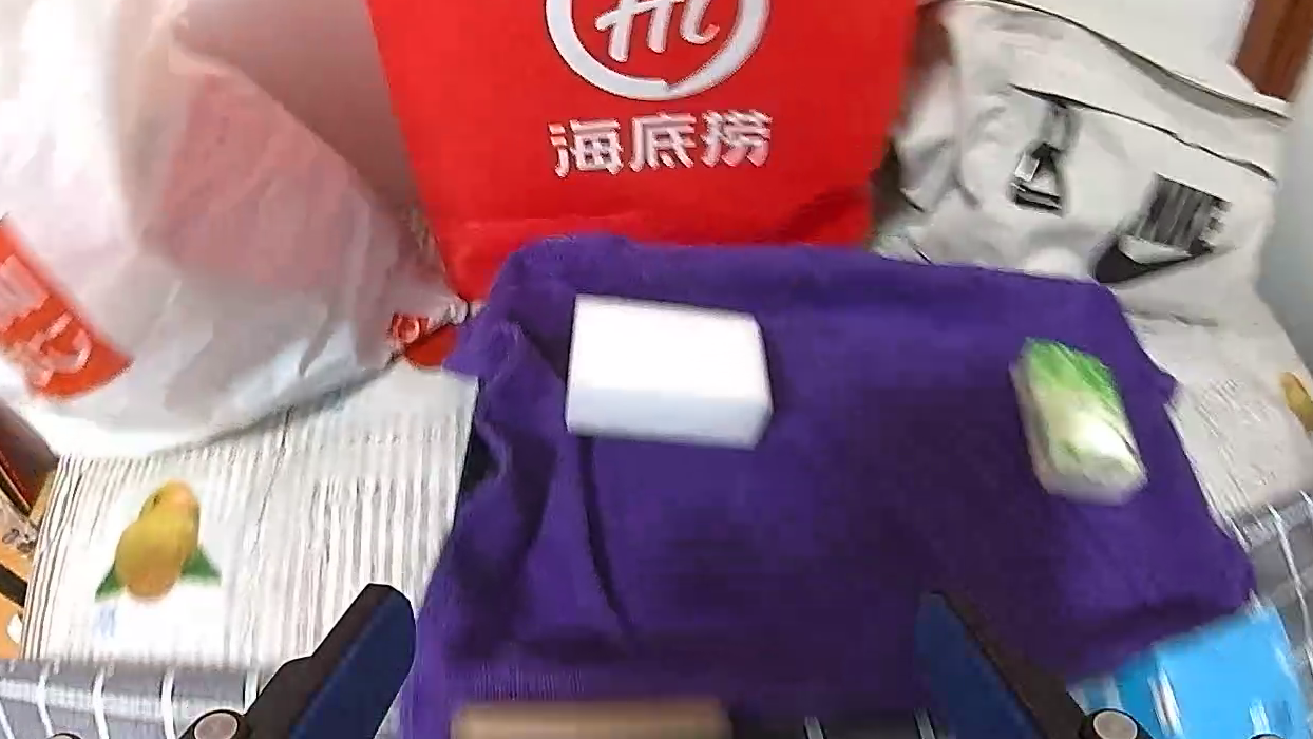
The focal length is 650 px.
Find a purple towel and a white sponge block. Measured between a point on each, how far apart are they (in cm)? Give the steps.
Purple towel: pixel (762, 581), depth ≈ 24.1 cm
White sponge block: pixel (657, 371), depth ≈ 25.6 cm
Difference across the image ≈ 9.0 cm
Depth difference = 25.6 - 24.1 = 1.5 cm
Straight-line distance = sqrt(difference across the image^2 + depth difference^2) = sqrt(9.0^2 + 1.5^2) = 9.1 cm
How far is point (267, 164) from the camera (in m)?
0.210
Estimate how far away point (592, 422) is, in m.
0.261
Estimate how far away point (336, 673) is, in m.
0.078
